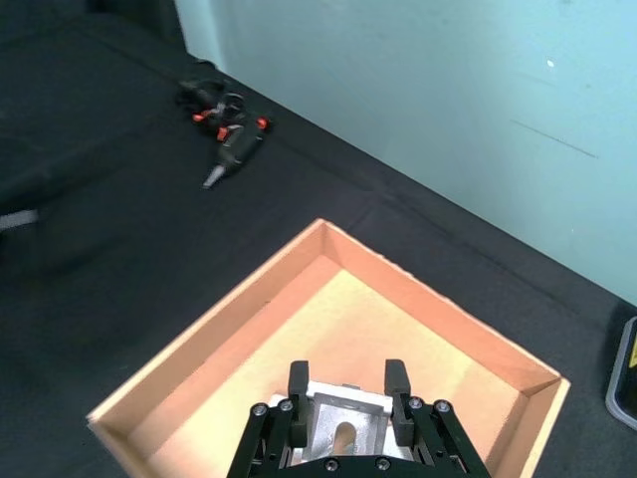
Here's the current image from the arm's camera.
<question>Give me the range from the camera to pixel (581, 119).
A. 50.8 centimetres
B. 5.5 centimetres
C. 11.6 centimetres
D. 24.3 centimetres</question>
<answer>A.</answer>
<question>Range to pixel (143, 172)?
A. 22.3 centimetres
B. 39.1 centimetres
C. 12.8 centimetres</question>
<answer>B.</answer>
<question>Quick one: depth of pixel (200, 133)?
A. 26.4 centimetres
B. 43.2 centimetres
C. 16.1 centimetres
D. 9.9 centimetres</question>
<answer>B.</answer>
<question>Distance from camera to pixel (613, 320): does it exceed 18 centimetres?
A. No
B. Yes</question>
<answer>B.</answer>
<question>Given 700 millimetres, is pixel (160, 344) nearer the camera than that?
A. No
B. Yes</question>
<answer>B.</answer>
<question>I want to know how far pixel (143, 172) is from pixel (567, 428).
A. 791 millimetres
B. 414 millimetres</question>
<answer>B.</answer>
